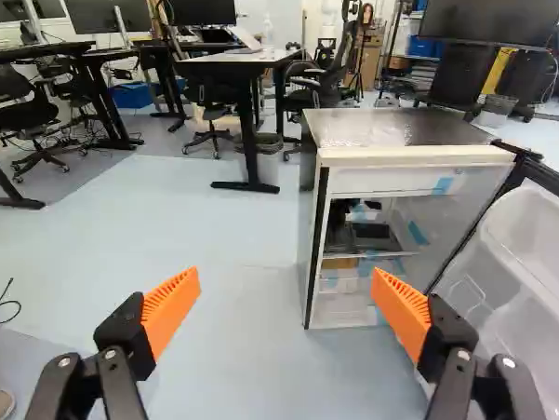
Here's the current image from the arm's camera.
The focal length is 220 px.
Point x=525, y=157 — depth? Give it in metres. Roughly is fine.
around 0.4 m

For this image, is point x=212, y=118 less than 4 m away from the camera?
yes

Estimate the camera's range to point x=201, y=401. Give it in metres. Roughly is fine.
around 0.8 m

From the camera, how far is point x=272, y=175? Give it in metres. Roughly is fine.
around 1.8 m

